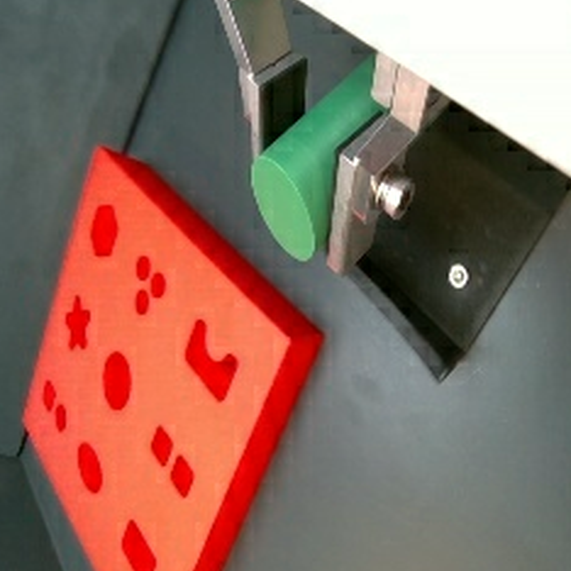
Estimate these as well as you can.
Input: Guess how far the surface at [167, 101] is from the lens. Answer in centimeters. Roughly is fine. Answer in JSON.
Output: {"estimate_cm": 36}
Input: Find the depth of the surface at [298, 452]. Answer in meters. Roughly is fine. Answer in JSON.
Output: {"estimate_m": 0.28}
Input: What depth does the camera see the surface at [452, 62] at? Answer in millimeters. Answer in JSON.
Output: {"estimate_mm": 69}
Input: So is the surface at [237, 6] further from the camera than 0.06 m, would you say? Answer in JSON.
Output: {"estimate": true}
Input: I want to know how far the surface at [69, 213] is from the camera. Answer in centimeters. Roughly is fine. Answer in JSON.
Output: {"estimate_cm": 39}
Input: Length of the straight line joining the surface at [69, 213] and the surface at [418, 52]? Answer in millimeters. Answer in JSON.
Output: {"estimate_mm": 404}
